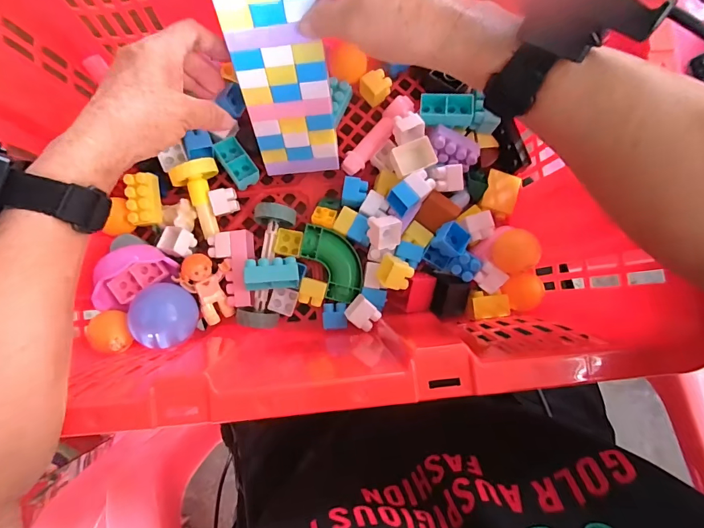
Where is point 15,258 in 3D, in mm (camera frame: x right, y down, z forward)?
(-178, -3, 201)

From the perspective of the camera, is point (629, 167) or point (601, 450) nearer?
point (629, 167)

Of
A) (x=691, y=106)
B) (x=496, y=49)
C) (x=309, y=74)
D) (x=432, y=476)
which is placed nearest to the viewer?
(x=691, y=106)

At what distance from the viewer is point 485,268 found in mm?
359

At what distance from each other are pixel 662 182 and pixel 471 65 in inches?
4.55

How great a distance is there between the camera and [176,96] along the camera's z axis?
0.864ft

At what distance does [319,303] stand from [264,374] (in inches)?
3.15

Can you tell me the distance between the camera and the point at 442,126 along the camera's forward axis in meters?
0.371

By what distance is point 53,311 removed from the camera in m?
0.214

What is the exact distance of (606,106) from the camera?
20.7 cm

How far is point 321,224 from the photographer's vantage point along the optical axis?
36.9 cm

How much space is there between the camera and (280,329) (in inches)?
14.77

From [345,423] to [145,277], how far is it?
23.4cm

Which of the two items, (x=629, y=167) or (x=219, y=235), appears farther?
(x=219, y=235)

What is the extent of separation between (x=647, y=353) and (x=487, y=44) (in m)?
0.193

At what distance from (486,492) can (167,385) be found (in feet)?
0.650

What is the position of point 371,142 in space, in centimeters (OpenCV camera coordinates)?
(1.8, -11.7, 38.4)

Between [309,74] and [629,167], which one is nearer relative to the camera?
[629,167]

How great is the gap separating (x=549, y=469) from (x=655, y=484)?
52 millimetres

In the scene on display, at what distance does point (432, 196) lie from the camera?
36.5 cm

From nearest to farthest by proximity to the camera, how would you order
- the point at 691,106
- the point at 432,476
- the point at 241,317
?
the point at 691,106, the point at 432,476, the point at 241,317

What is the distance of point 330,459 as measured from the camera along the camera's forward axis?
37.6 centimetres

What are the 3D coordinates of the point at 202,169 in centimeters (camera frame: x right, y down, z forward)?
(-14.4, -9.0, 37.2)
